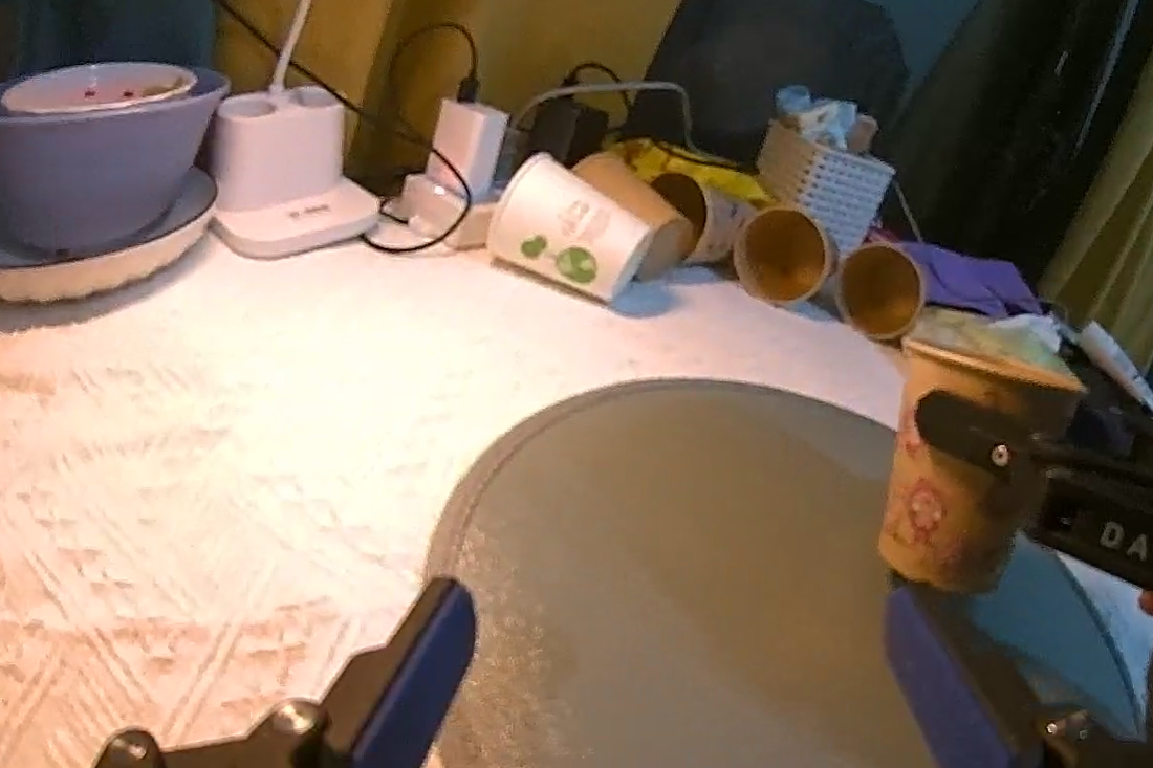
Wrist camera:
1. If the lamp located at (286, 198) and the cup got mixed up and traded places, where would the cup sit relative to the lamp afterward, right or left? Answer in JSON.
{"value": "left"}
2. Which piece, left or right, would the cup land in if the picture were sliced top to bottom at a point between the cup and the lamp? Answer in JSON.
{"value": "right"}
